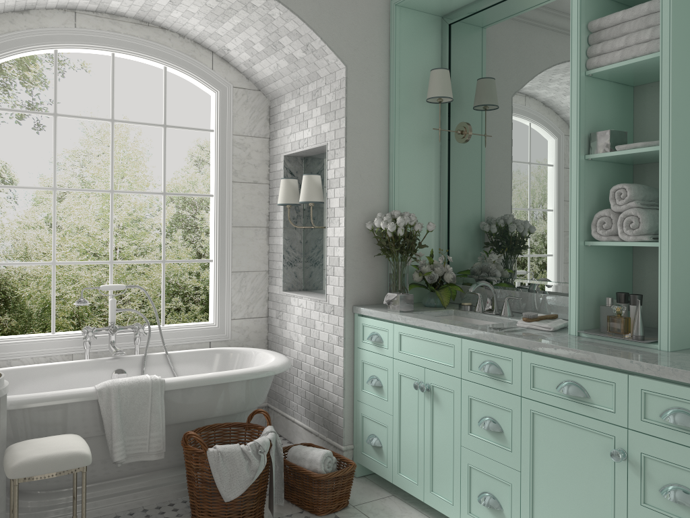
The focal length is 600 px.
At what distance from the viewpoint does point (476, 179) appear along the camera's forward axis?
13.3 ft

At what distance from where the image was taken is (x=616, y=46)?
2.74 m

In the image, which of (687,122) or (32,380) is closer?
(687,122)

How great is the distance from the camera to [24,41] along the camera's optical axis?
160 inches

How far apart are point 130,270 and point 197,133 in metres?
2.48

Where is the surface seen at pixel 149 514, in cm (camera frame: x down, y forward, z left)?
(161, 343, 112)

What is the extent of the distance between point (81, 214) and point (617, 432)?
8.37m

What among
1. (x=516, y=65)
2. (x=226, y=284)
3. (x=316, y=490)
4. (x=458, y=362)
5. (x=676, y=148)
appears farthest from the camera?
(x=226, y=284)

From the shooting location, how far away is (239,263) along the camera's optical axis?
16.0ft

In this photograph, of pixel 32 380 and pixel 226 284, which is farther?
pixel 226 284

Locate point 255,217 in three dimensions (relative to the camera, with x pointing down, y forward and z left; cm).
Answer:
(-14, 495, 75)

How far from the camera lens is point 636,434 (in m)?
2.30

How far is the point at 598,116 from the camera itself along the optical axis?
116 inches

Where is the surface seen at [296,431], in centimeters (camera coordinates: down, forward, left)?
(151, 457, 37)

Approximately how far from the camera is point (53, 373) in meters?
3.90

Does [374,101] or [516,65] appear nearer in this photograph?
[516,65]

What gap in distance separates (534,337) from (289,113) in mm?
2722

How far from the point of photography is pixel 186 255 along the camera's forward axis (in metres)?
9.79

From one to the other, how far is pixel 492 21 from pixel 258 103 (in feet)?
6.59

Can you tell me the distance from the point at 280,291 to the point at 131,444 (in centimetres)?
178

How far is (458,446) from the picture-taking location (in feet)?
10.3

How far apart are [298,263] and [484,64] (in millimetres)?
2076

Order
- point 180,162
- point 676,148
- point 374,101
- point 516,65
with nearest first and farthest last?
point 676,148, point 516,65, point 374,101, point 180,162
